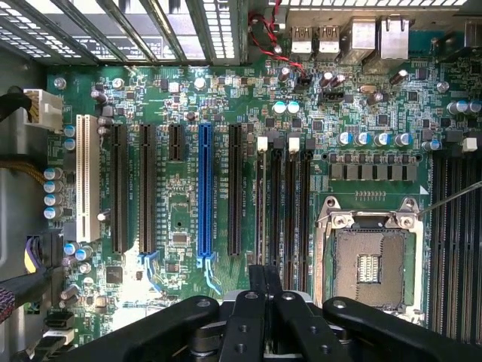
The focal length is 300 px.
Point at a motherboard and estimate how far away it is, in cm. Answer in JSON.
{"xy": [203, 173], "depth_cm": 20.4}
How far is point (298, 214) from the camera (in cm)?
20.9
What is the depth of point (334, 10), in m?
0.173
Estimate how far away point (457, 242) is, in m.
0.208
